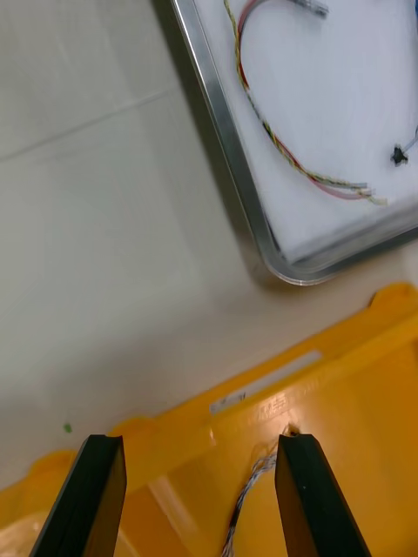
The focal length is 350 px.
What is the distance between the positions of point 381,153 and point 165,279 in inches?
7.78

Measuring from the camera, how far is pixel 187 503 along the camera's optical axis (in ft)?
0.958

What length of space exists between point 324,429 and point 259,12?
13.13 inches

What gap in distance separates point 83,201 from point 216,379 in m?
0.170

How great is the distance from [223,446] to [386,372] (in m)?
0.160

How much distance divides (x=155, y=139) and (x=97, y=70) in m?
0.056

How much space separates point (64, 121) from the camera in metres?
0.223

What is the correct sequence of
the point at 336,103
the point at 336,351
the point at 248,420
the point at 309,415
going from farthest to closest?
the point at 309,415 > the point at 336,103 > the point at 336,351 > the point at 248,420

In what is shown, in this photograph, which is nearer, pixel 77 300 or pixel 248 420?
pixel 248 420

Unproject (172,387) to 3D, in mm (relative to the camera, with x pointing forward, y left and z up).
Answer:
(273, 23, -87)

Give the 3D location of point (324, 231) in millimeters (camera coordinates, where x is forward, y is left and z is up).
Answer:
(274, -98, 38)

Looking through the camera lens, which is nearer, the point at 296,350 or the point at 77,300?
the point at 77,300

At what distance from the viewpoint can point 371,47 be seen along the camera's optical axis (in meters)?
0.253

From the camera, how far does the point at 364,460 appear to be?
32.1 centimetres

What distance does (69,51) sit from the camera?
8.51 inches

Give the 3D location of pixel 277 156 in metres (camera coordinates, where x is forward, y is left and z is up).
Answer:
(0.255, -0.056, 0.091)

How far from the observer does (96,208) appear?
23.7 centimetres

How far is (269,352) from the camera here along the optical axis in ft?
0.933

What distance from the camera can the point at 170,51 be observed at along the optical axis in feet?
0.748

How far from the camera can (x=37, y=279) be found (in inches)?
9.23

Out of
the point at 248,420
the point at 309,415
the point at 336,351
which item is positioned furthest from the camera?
the point at 309,415

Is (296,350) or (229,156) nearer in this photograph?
(229,156)

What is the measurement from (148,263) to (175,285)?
0.085 ft
